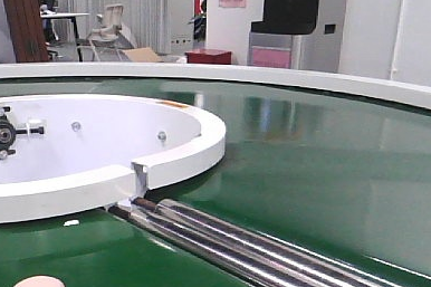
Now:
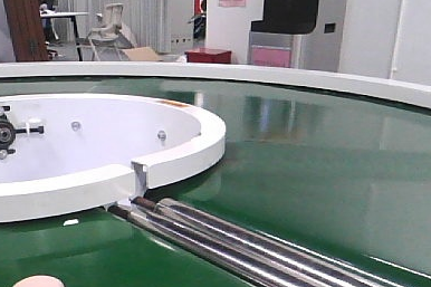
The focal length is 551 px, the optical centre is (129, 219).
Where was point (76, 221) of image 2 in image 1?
[76, 222]
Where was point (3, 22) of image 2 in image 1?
[4, 23]
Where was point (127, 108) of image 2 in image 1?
[128, 109]
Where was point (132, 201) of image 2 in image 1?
[132, 202]
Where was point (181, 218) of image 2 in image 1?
[181, 218]
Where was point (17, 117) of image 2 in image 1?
[17, 118]
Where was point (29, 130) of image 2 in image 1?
[29, 130]
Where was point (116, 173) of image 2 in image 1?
[117, 174]
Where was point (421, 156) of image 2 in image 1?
[421, 157]
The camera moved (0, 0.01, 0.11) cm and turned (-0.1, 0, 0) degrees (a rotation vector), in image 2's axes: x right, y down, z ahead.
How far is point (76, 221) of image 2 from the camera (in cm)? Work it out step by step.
In image 1: (76, 222)
Lens distortion: small
Corrected for the turn = (76, 222) rotated by (0.1, 0, 0) degrees = (76, 221)
Disparity in x = 76 − 76 = 0 px, too small to triangulate
Estimated depth ≈ 62.2 cm
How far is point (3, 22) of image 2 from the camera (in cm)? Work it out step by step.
In image 1: (4, 23)
Lens distortion: small
Corrected for the turn = (4, 23) rotated by (0.1, 0, 0) degrees = (4, 22)
Disparity in x = 4 − 3 = 1 px, too small to triangulate
Estimated depth ≈ 202.5 cm
